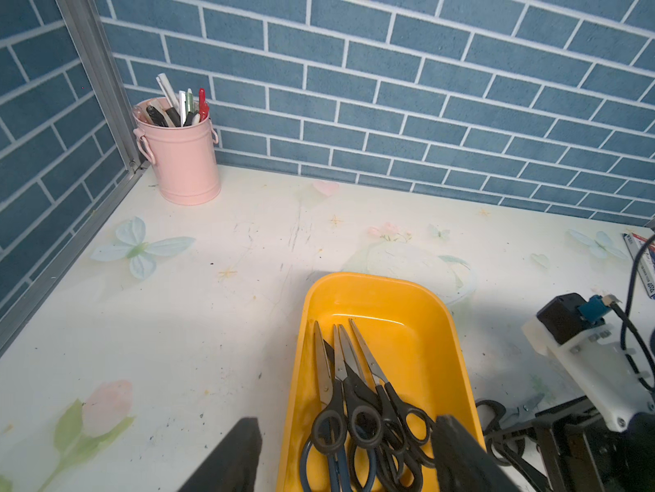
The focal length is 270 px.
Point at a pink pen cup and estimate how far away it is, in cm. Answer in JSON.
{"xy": [178, 151], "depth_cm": 39.2}
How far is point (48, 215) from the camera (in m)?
0.390
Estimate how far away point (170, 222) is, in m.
0.416
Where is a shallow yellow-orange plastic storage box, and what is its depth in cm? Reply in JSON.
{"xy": [401, 316], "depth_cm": 35.7}
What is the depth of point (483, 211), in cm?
58.7
